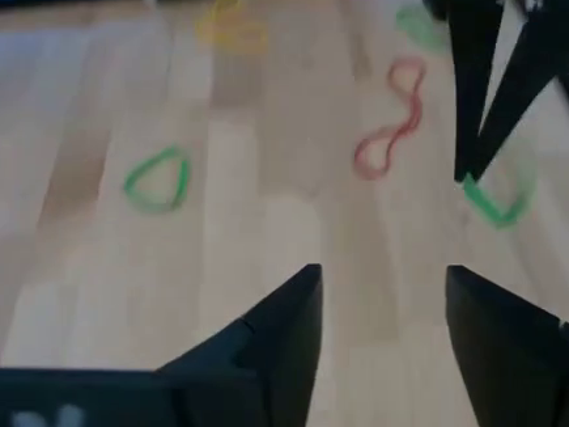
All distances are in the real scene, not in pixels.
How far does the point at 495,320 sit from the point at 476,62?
127 mm

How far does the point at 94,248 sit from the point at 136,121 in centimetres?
13.1

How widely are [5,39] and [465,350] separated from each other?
23.37 inches

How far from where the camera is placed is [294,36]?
44.7 cm

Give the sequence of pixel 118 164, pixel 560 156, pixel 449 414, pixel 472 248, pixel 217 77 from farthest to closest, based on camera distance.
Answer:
1. pixel 217 77
2. pixel 118 164
3. pixel 560 156
4. pixel 472 248
5. pixel 449 414

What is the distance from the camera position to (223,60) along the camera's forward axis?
443mm

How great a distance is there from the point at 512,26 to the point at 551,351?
456 mm

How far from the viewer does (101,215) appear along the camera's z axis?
0.368 metres

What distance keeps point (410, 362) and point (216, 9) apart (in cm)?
42.5

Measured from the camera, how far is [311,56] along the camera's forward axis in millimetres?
428

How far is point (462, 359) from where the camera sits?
0.290 feet

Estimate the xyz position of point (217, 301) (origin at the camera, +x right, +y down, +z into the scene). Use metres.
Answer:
(-0.047, 0.064, 0.313)

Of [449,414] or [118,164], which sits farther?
[118,164]

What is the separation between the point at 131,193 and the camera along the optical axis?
375mm

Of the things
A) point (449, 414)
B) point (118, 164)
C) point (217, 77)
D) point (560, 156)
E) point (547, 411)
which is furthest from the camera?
point (217, 77)

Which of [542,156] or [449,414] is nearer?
[449,414]

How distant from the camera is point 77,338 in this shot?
12.48 inches

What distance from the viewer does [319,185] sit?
35.0 cm

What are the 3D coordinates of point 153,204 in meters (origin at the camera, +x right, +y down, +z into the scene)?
(-0.107, -0.007, 0.365)

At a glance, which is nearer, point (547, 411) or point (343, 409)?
point (547, 411)

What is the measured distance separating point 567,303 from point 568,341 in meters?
0.262

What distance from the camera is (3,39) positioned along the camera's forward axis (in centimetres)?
51.0

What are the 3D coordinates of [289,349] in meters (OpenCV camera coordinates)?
(0.001, 0.022, 0.070)
